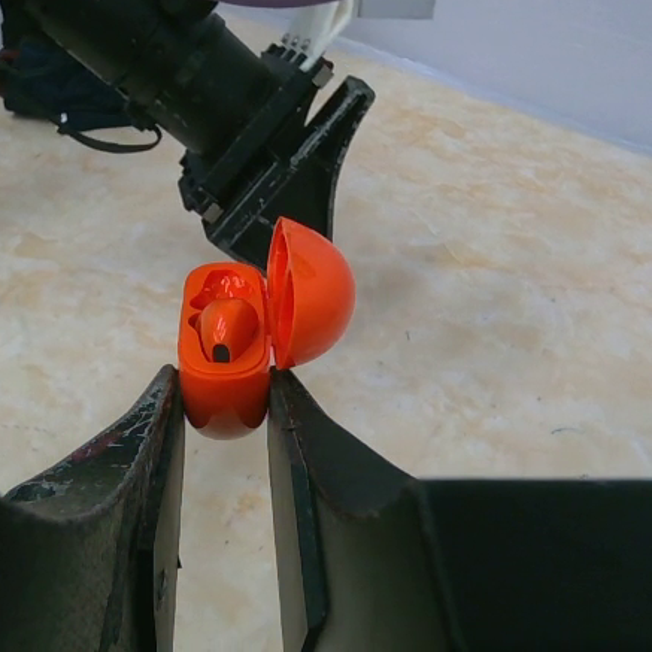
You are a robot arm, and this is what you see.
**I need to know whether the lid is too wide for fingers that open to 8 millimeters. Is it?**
Yes.

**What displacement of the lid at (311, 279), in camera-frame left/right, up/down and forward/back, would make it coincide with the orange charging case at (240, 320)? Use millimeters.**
Left by 15 millimeters, down by 9 millimeters, forward by 5 millimeters.

